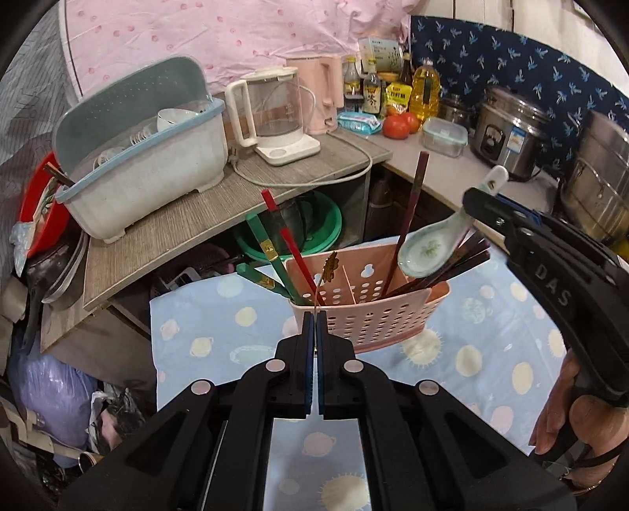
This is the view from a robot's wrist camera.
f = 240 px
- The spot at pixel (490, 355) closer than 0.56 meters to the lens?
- Yep
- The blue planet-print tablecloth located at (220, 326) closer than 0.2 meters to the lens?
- Nope
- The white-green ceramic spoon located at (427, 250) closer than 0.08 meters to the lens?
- Nope
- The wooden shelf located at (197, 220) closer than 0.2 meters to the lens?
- Nope
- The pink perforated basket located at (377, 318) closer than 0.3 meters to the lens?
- Yep
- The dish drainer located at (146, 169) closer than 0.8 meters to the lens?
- Yep
